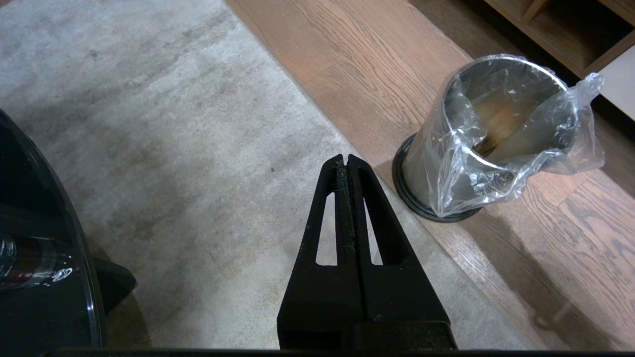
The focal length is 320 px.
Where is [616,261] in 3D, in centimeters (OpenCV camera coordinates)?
(65.0, 16.3, 69.7)

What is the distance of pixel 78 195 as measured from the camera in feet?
2.521

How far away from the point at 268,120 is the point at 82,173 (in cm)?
47.3

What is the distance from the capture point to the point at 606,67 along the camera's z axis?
0.651m

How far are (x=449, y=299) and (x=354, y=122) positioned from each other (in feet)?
1.513

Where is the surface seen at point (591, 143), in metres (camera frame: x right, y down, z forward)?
(0.368, -0.059, 0.429)

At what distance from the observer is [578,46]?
0.708 meters

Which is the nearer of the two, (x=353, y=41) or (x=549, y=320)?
(x=549, y=320)

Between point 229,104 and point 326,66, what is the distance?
0.918 ft

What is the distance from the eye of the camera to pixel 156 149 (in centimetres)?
79.7

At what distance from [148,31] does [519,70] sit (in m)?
0.943

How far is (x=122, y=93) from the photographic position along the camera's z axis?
85.2 cm

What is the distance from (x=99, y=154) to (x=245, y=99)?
15.23 inches

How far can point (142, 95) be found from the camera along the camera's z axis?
2.783 ft

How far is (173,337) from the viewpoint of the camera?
66.6cm

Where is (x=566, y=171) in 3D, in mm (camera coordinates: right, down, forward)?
(326, -19, 417)

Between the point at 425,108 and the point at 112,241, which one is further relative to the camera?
the point at 425,108

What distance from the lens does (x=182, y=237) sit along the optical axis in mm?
727

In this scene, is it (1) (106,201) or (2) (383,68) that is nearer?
(1) (106,201)

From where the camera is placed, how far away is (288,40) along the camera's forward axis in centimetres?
90.7

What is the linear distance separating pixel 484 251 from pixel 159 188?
761 mm
